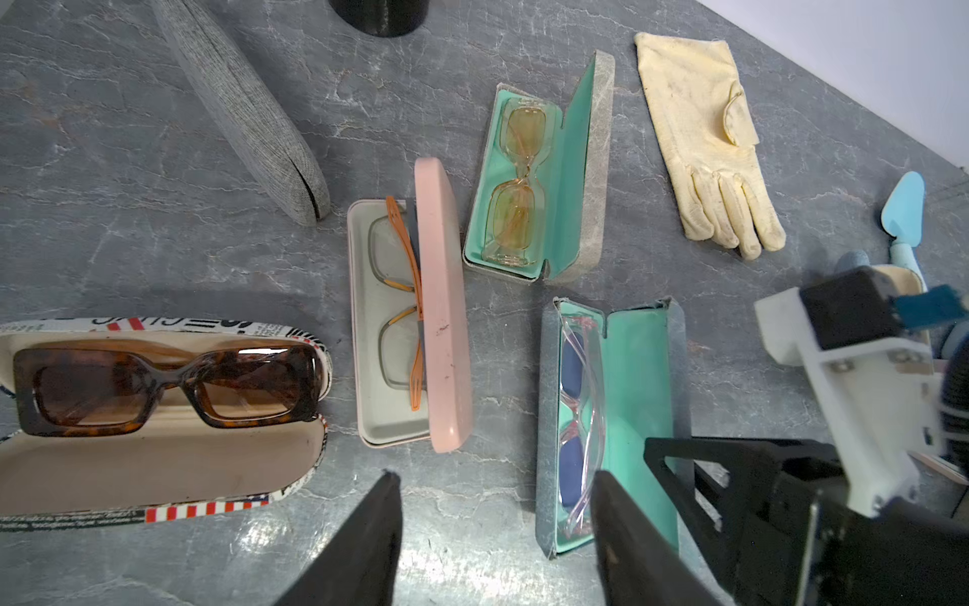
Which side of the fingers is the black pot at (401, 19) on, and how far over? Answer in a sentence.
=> Centering the tool tip on the black pot calls for a sideways translation of 0.073 m to the left.
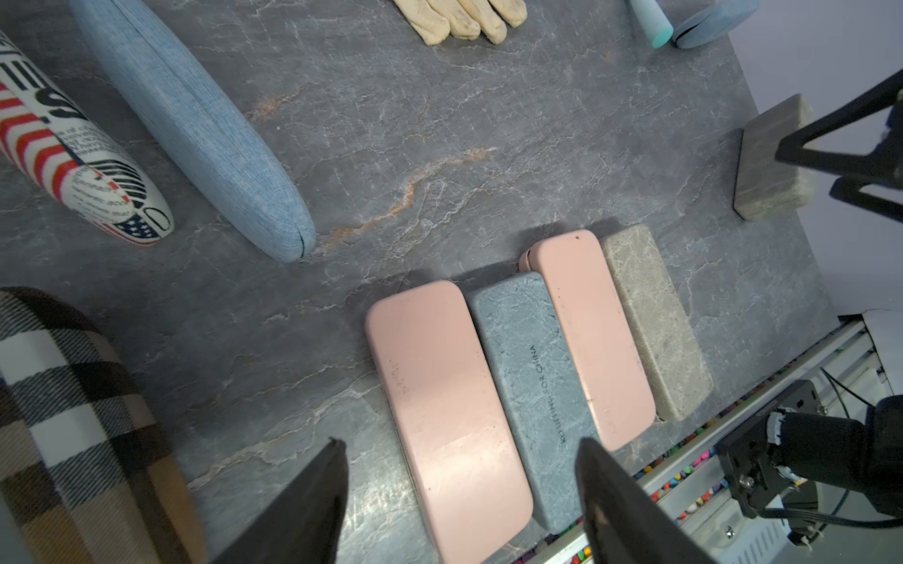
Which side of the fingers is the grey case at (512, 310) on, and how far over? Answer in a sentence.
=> Centering the tool tip on the grey case at (512, 310) calls for a sideways translation of 0.042 m to the right.
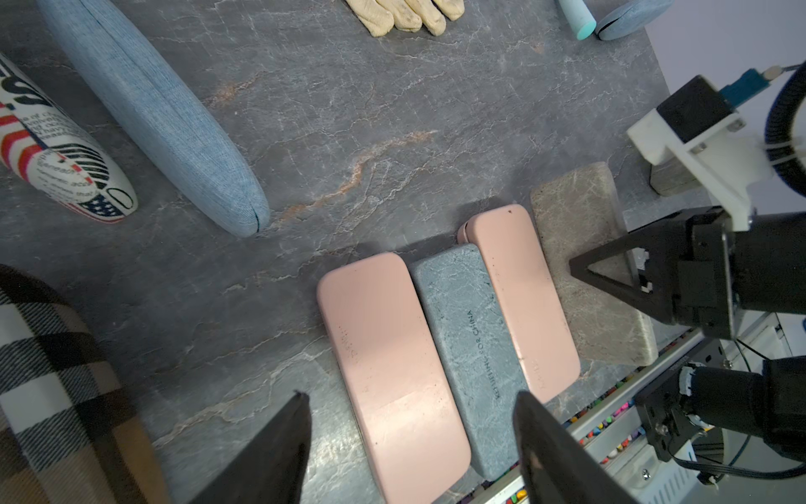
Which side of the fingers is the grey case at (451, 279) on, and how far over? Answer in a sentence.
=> Centering the tool tip on the grey case at (451, 279) calls for a sideways translation of 0.037 m to the right.
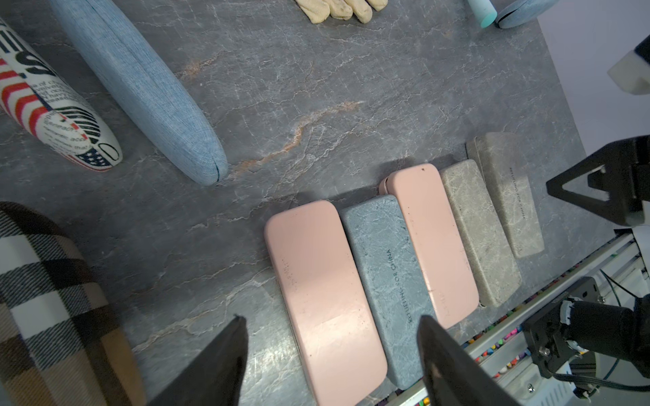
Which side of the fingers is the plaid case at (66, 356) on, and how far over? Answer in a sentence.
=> Centering the tool tip on the plaid case calls for a sideways translation of 0.132 m to the left.
